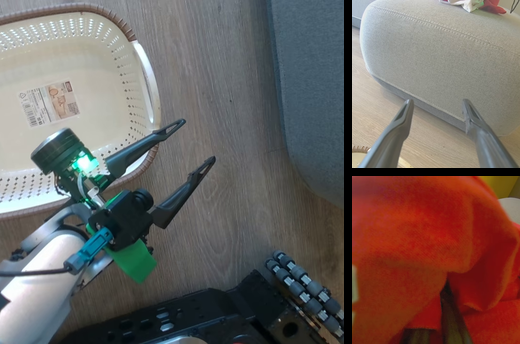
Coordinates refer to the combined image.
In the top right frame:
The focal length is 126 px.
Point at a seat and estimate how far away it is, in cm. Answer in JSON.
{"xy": [444, 64], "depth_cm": 30.3}
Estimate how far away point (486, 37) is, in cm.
26.7
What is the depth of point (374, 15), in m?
0.341
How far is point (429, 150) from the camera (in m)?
0.403
